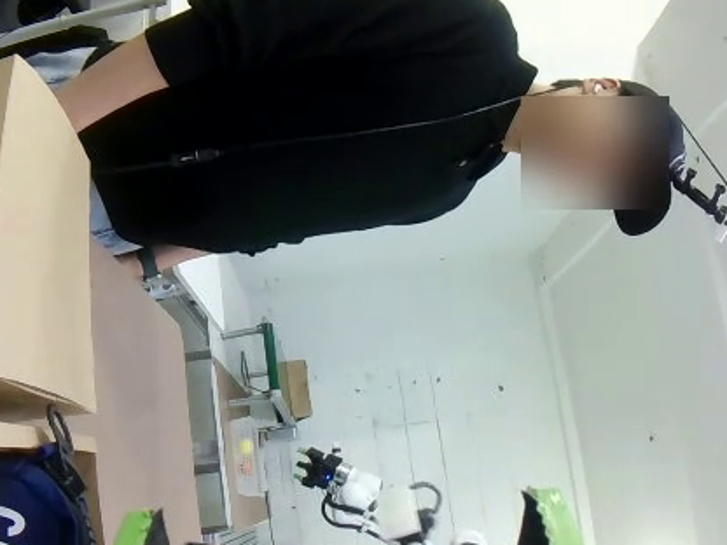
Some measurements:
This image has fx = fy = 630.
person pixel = (303, 103)
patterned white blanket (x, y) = No patterned white blanket in this image.
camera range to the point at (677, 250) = 2.59 meters.
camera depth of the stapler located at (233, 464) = Stapler not visible.
